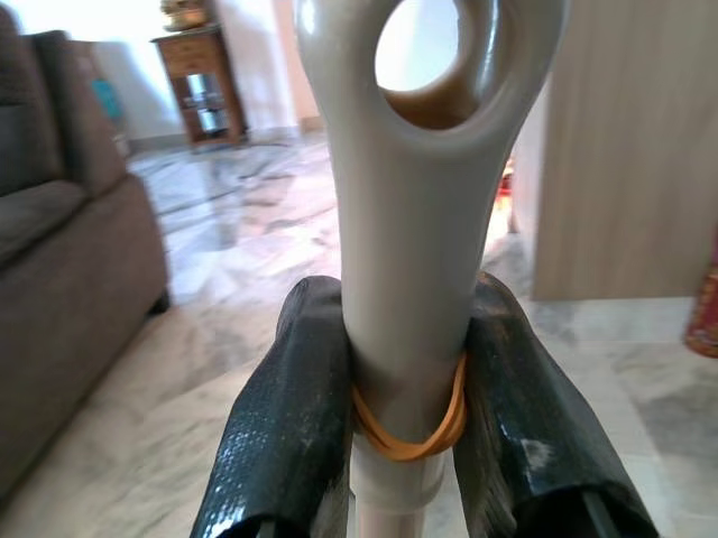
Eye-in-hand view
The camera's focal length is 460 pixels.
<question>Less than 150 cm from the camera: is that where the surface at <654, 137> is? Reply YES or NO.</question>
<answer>YES</answer>
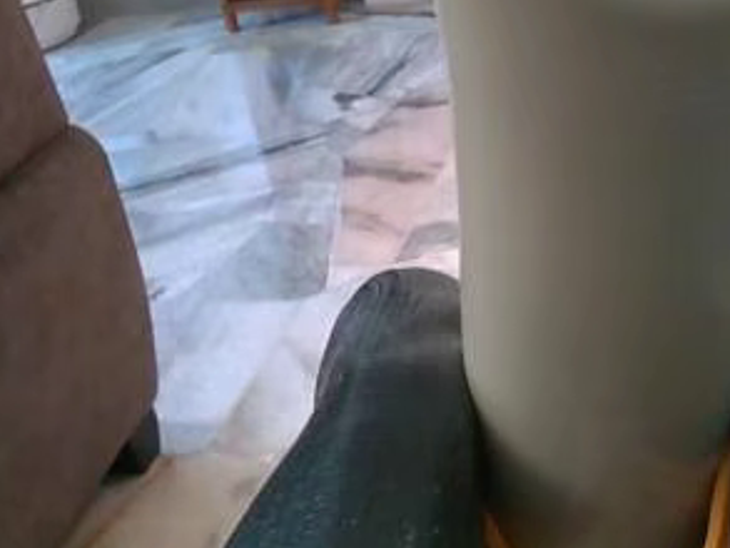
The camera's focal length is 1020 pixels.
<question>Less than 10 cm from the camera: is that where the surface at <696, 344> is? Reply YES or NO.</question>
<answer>YES</answer>
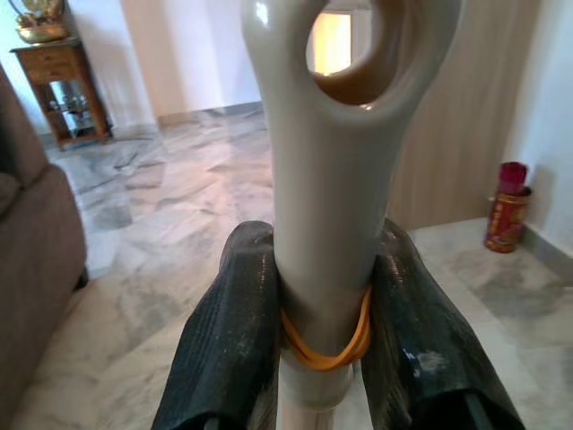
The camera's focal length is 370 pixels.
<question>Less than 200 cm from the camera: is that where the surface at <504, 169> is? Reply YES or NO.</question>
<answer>YES</answer>
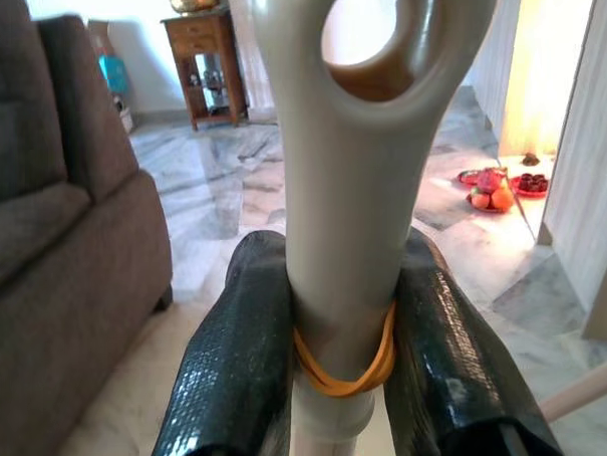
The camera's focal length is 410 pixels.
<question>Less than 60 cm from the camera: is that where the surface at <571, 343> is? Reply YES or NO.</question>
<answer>NO</answer>
